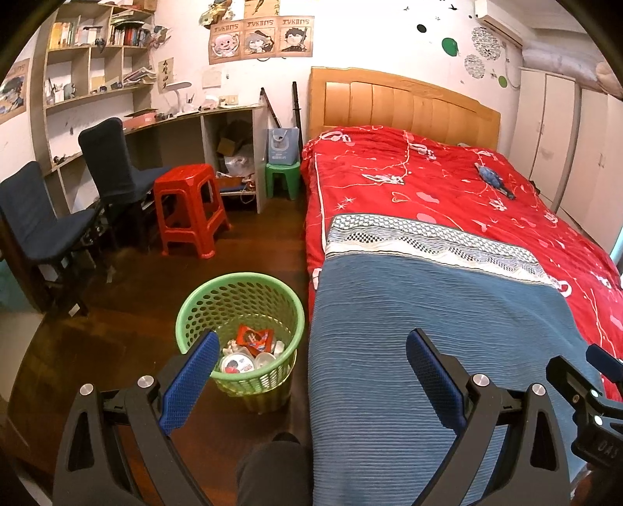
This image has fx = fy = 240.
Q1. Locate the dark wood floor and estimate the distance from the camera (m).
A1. (117, 335), 0.80 meters

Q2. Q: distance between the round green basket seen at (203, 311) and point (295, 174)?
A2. distance from the round green basket seen at (203, 311) to point (295, 174) is roughly 1.46 meters

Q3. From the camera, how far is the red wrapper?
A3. From where the picture was taken, the red wrapper is about 0.62 meters away.

